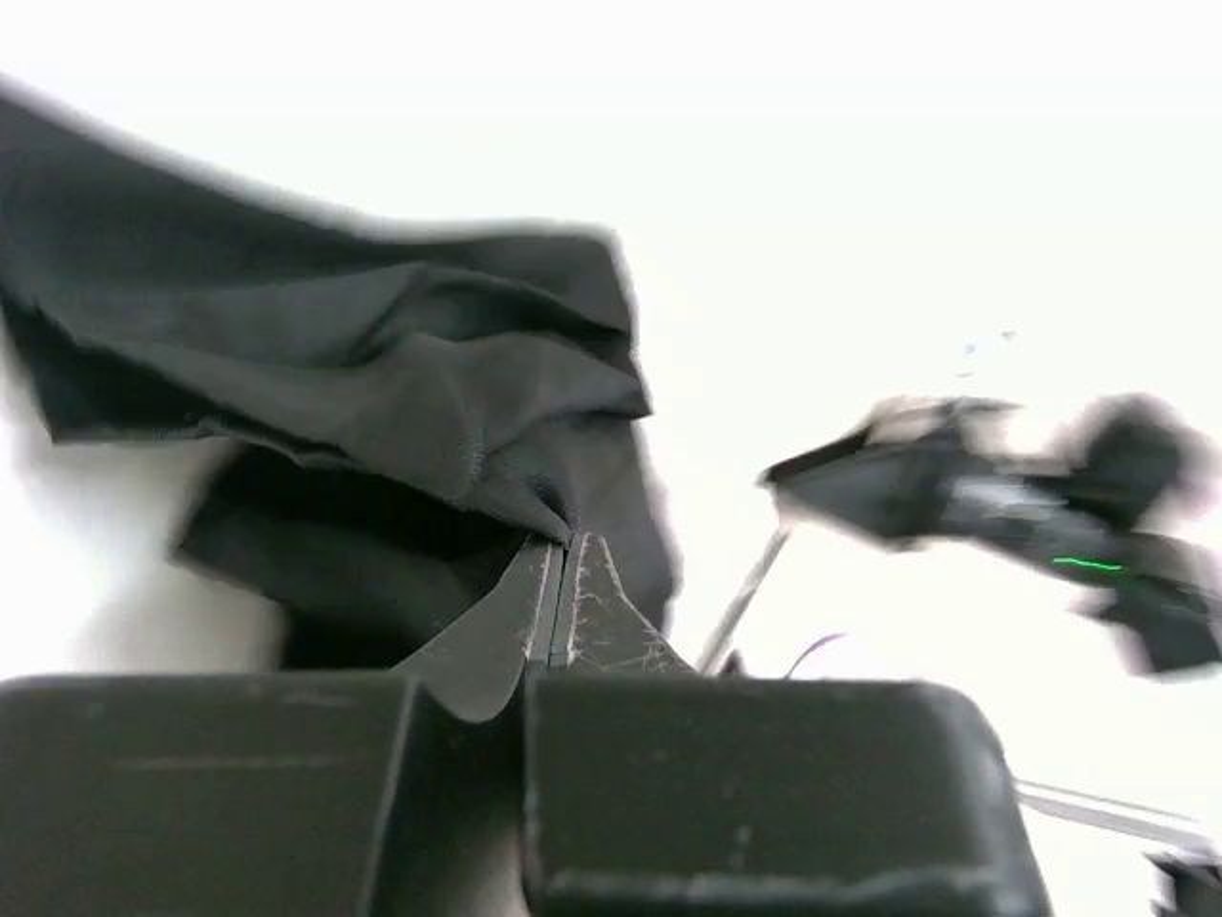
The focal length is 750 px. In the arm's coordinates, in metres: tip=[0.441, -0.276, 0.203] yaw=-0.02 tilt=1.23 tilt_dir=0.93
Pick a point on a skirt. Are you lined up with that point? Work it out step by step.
Skirt: at (382, 383)
Where the gripper would land, going straight down: (109, 511)
Error right in the image ≈ 0.054 m
Error up in the image ≈ 0.044 m
Image right, in the arm's axes = (cos(yaw), sin(yaw)) = (cos(-0.02), sin(-0.02)) = (1.000, -0.020)
Image up, in the arm's axes = (-sin(yaw), cos(yaw)) = (0.020, 1.000)
Move = error right × image right + error up × image up = 0.054 × (1.000, -0.020) + 0.044 × (0.020, 1.000) = (0.055, 0.043) m
New position = tip + move = (0.441, -0.276) + (0.055, 0.043) = (0.496, -0.233) m
Length of the move = √(0.055² + 0.043²) = 0.070 m
Lined up (within 0.02 m)? 0.070 ≥ 0.02, so no
